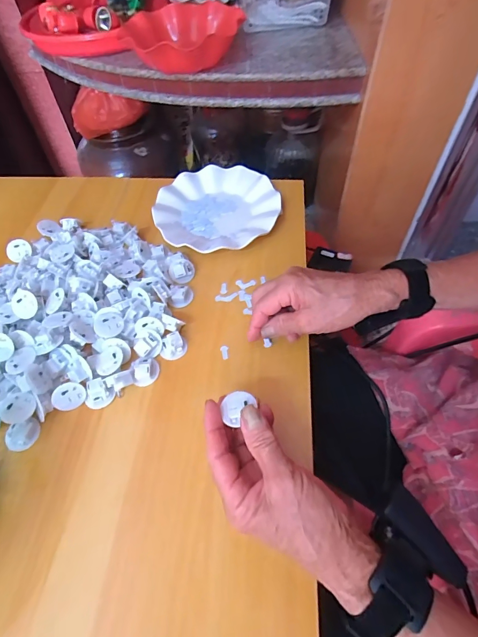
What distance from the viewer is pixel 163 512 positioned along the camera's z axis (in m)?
0.350

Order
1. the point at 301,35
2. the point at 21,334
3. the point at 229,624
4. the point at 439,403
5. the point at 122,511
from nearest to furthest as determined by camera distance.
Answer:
1. the point at 229,624
2. the point at 122,511
3. the point at 21,334
4. the point at 439,403
5. the point at 301,35

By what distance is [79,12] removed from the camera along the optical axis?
0.711 m

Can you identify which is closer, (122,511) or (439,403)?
(122,511)

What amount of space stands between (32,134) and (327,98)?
96.7cm

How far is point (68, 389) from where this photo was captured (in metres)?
0.379

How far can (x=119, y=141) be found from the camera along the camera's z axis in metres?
0.975

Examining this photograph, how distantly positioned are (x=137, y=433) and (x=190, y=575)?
0.124 meters

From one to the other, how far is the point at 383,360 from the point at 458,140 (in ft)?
1.659

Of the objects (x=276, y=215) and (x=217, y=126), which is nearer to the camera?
(x=276, y=215)

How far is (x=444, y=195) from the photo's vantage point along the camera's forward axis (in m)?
0.815

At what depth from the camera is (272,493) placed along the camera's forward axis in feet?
0.946

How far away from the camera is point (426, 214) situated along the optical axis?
2.792 feet

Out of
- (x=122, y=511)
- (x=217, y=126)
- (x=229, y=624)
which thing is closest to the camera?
(x=229, y=624)

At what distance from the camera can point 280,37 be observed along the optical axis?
0.725 m

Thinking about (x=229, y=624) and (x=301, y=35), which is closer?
(x=229, y=624)

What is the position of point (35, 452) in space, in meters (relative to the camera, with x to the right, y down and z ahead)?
(-0.203, 0.130, 0.370)

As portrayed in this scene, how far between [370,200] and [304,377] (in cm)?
56.7

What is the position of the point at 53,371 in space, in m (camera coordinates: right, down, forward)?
(-0.202, 0.055, 0.396)

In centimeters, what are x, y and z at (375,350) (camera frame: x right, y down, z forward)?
(17.6, 3.7, 50.7)

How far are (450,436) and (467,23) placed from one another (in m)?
0.593

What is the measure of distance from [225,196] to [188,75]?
274mm

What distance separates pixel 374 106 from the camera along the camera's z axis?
63.8 cm
